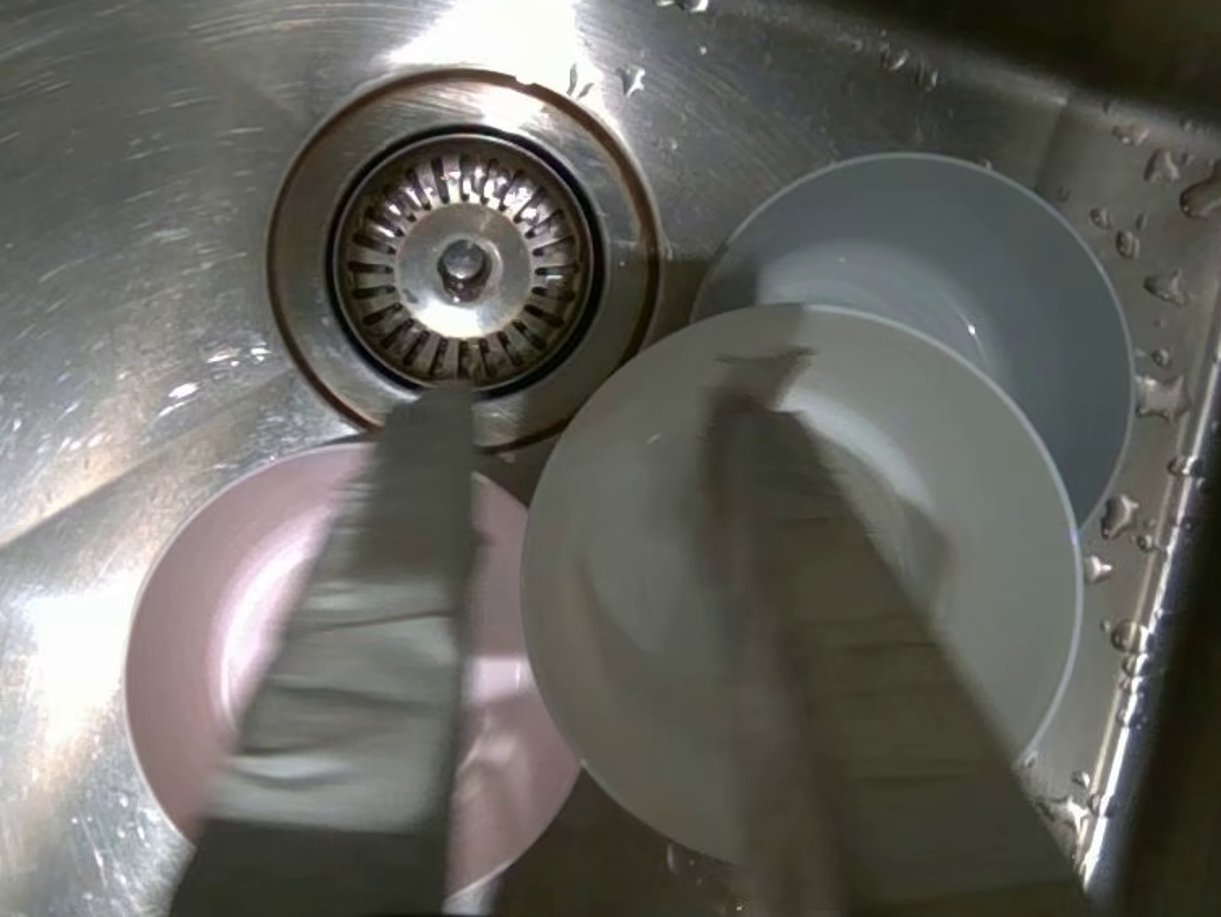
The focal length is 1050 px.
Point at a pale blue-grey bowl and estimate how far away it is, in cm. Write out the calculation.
Location: (944, 247)
Endpoints: (766, 201), (1132, 396)
Span in pixels = √((1132 − 766)² + (396 − 201)²) = 415 px
True span ≈ 11.4 cm
Depth = focal length × true span ÷ span in pixels = 1050 × 11.4 ÷ 415 = 28.8 cm
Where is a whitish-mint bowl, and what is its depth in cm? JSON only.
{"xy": [635, 611], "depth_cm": 22.8}
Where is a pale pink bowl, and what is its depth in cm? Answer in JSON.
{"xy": [183, 663], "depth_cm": 28.9}
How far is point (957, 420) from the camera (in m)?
0.227
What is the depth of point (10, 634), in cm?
29.4
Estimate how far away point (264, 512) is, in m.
0.292
